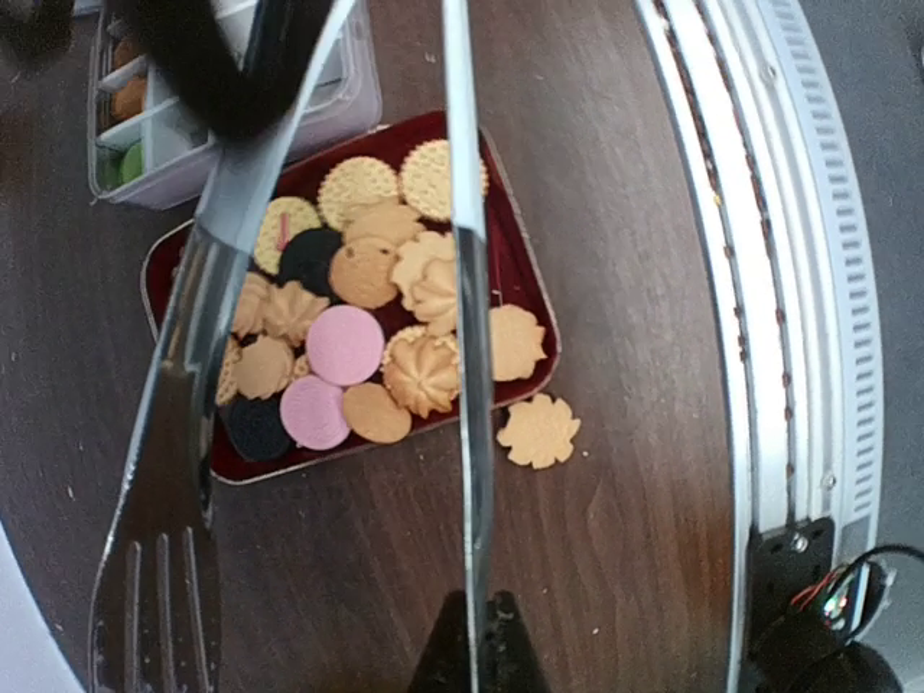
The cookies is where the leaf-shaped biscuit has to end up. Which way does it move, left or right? left
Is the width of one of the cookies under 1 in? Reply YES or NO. NO
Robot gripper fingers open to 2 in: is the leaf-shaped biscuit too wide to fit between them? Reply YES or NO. NO
